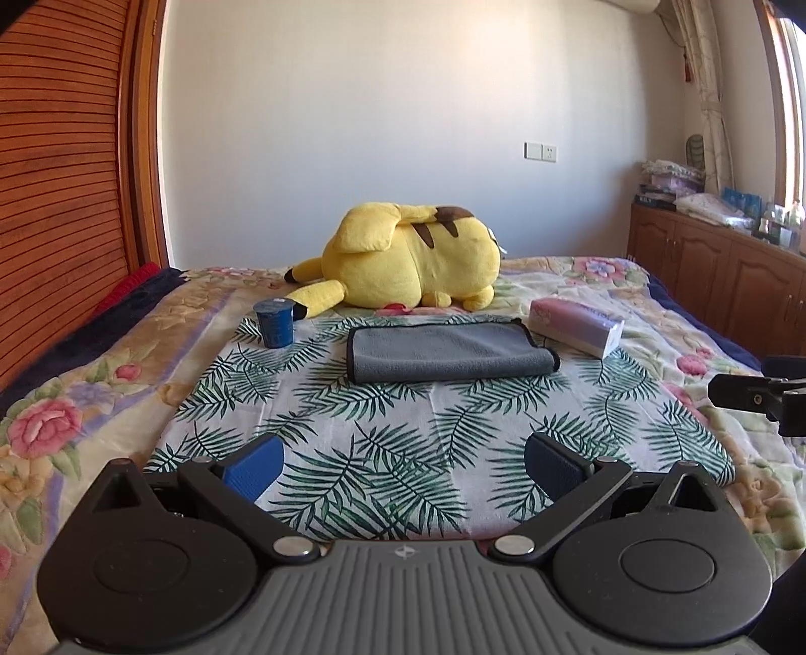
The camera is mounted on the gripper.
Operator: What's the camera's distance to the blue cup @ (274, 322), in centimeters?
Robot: 53.8 cm
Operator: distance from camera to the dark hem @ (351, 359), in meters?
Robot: 0.473 m
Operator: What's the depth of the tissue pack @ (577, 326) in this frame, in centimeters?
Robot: 55.6 cm
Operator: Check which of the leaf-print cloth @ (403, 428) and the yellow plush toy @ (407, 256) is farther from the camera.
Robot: The yellow plush toy
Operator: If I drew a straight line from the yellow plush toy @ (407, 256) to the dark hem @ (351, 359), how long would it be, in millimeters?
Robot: 340 mm
